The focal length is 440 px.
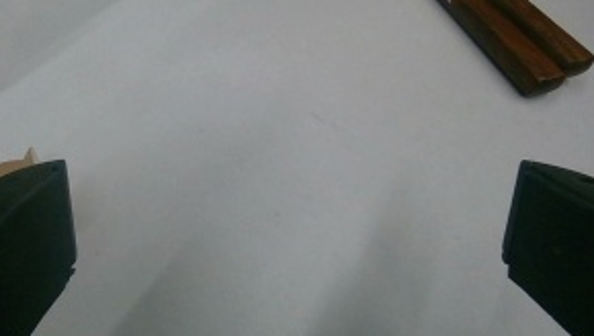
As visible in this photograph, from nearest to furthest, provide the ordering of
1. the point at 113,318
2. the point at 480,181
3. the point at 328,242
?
the point at 113,318 < the point at 328,242 < the point at 480,181

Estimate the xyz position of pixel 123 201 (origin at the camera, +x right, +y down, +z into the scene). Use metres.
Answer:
(-0.052, 0.010, 0.128)

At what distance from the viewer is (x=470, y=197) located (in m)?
0.15

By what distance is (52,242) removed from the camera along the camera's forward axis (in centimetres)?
7.3

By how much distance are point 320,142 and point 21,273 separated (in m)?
0.10

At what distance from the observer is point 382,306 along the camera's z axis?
12.5cm

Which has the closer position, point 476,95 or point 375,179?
point 375,179

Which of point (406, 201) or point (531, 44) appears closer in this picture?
point (406, 201)

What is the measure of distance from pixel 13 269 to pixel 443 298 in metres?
0.11

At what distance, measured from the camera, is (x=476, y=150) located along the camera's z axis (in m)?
0.16

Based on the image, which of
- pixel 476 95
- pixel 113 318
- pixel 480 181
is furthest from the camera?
pixel 476 95

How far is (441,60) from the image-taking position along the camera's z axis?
19.0 centimetres

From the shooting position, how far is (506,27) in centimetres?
19.2

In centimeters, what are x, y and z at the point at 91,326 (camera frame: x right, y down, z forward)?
(-5.2, 4.0, 10.7)

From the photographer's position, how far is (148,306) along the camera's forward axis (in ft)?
0.37

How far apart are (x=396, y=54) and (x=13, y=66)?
149 millimetres

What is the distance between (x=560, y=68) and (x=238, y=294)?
152mm

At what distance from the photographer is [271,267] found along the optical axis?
12.5cm

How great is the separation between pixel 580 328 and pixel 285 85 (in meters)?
0.12

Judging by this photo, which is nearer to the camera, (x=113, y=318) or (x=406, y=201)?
(x=113, y=318)

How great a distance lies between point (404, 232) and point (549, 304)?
0.06 meters

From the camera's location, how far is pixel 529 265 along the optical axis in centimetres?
8.2

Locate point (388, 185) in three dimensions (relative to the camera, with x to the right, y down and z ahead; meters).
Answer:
(0.029, 0.005, 0.148)
